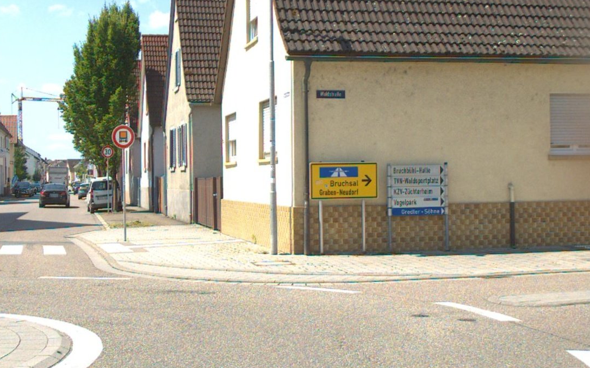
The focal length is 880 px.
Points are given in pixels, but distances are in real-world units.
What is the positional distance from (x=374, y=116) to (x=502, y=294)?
7.19 m

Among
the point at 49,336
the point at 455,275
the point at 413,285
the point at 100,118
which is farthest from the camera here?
the point at 100,118

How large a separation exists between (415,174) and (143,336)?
10663 millimetres

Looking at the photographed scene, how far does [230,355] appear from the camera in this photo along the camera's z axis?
291 inches

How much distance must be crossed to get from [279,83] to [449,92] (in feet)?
11.6

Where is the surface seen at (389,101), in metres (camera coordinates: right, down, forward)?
(1.88, -1.59, 17.72)

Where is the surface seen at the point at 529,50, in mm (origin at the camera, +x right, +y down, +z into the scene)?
(4858, -2648, 18578)

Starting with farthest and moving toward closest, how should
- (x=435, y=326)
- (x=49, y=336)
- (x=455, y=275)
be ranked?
(x=455, y=275) > (x=435, y=326) > (x=49, y=336)

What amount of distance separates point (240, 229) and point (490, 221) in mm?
6888

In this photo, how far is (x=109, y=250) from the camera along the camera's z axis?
20.3 meters

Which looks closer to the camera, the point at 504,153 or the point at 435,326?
the point at 435,326

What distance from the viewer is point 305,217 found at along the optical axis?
1742cm

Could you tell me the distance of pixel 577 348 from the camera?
26.3 ft

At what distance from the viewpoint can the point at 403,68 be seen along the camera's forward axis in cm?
1802

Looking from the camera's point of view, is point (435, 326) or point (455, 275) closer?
point (435, 326)

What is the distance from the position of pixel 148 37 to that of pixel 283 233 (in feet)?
101

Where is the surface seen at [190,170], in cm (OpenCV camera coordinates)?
(-368, -44, 3078)

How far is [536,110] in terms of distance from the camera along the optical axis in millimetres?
18776

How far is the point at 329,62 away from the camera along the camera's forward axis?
17.5 meters

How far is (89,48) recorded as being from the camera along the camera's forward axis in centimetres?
4299

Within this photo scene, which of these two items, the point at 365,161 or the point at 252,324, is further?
the point at 365,161

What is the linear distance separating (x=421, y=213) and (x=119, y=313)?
9.43 metres

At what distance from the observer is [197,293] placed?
12.2 metres
